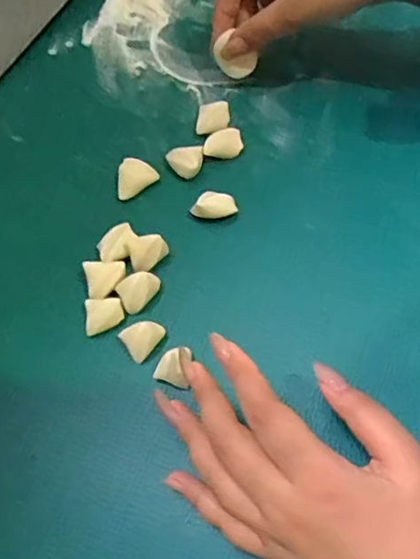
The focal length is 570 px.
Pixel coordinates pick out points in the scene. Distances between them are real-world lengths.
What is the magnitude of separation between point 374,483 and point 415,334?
0.376 ft

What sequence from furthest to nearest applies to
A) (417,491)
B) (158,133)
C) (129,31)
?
(129,31), (158,133), (417,491)

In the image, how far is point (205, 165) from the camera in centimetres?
40.0

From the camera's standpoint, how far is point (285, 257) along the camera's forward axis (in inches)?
14.47

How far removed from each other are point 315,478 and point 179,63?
1.083ft

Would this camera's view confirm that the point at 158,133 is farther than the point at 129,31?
No

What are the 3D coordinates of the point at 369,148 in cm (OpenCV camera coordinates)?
(11.2, -9.2, 39.6)

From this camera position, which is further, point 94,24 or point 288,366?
point 94,24

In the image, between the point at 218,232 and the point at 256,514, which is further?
the point at 218,232

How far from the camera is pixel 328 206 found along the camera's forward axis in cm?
37.9

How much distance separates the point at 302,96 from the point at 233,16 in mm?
73

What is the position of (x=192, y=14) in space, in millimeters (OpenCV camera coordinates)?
(-13, -213, 467)

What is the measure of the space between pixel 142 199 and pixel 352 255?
0.478ft

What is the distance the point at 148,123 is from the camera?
16.69 inches

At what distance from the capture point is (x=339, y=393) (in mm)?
291

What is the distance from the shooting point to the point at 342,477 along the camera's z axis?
246 mm

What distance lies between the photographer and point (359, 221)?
1.223ft

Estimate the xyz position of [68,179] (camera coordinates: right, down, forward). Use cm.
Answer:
(-9.7, -7.0, 41.1)

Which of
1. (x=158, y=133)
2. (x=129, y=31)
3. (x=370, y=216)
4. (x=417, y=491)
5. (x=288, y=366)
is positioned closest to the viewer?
(x=417, y=491)

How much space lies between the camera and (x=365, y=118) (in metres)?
0.406

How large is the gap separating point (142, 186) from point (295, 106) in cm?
12.6

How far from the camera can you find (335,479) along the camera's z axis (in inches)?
9.63

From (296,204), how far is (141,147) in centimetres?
11.9
